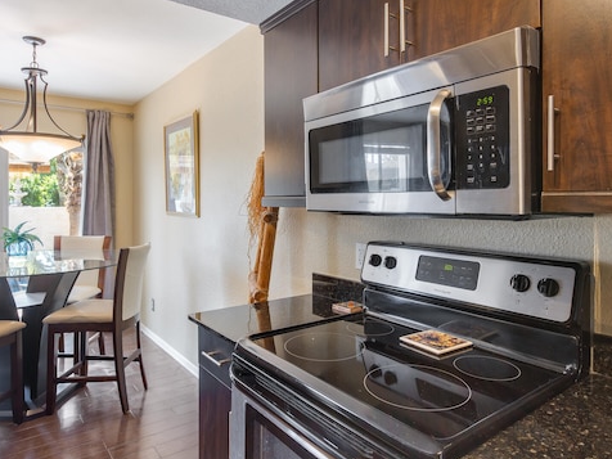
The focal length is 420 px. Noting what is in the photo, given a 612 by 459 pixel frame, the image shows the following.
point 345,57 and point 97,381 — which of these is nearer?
point 345,57

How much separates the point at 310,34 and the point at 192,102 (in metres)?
1.98

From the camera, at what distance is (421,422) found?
31.9 inches

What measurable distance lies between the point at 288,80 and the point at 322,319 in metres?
0.92

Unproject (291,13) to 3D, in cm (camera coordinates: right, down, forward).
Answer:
(-6, -83, 157)

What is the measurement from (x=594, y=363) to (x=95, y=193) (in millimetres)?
4460

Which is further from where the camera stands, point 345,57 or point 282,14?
point 282,14

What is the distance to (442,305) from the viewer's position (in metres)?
1.31

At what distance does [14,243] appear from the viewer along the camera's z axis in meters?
3.56

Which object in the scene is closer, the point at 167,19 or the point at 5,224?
the point at 167,19

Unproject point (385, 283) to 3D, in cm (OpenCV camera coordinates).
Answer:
(28, 19, 149)

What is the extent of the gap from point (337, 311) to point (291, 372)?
588mm

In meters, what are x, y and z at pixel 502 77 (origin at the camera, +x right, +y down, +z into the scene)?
(0.42, -0.32, 0.88)

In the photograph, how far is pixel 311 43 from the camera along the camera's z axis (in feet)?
4.89

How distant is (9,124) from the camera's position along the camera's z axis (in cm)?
396

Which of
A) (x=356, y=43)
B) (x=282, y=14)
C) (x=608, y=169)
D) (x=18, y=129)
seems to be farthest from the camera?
(x=18, y=129)

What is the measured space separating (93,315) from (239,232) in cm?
111

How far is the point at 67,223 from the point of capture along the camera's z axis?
4.42 m

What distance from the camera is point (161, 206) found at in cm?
393

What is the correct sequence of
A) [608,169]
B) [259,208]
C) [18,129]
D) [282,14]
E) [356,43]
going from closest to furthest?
[608,169] < [356,43] < [282,14] < [259,208] < [18,129]

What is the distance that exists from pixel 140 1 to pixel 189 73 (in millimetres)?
1054

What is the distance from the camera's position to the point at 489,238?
1294mm

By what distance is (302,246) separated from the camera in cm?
210
